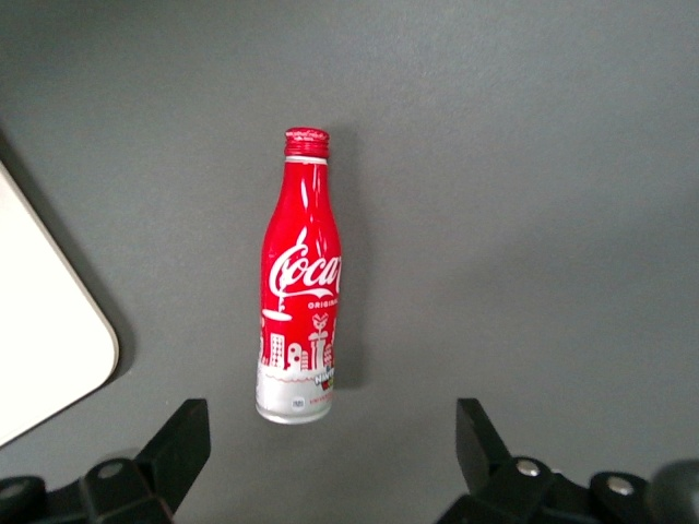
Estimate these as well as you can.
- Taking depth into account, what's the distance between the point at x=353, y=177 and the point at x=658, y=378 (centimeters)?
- That's roughly 26.1 centimeters.
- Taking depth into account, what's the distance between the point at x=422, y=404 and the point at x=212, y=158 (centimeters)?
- That's roughly 23.5 centimeters.
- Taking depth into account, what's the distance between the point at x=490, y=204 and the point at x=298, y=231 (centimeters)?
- That's roughly 13.4 centimeters.
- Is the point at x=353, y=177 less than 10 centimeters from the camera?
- no
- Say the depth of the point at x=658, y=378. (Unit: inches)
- I'd say 11.8 inches.
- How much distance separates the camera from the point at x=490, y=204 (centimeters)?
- The depth is 28.9 centimeters.
